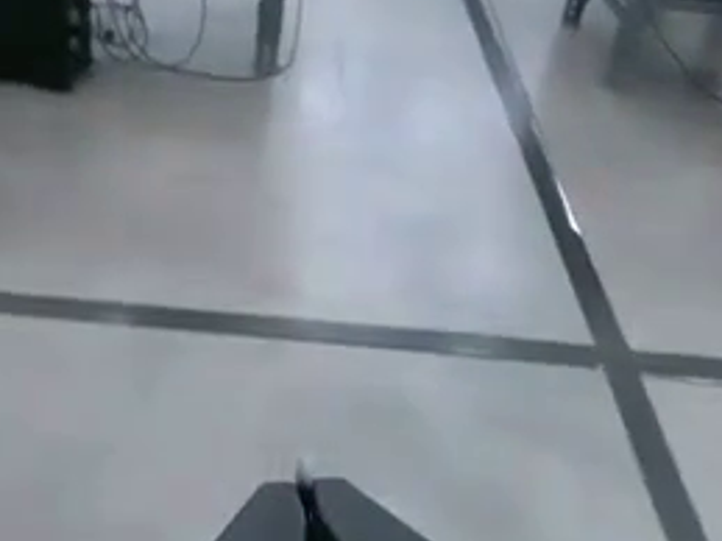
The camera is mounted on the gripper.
viewer distance to the spot at pixel column 505, row 210 (metres): 2.43
range to the spot at pixel column 299, row 6 (metres): 3.38
real distance the spot at pixel column 464, row 402 to the spot at pixel column 224, row 221 (metres): 0.74
farthest of the spot at pixel column 224, row 221 and the spot at pixel column 59, row 40: spot at pixel column 59, row 40
estimated 3D distance, the spot at pixel column 299, row 6 to the spot at pixel column 505, row 210 (metres): 1.38
lens-to-spot at pixel column 464, row 402 distance (metres): 1.77
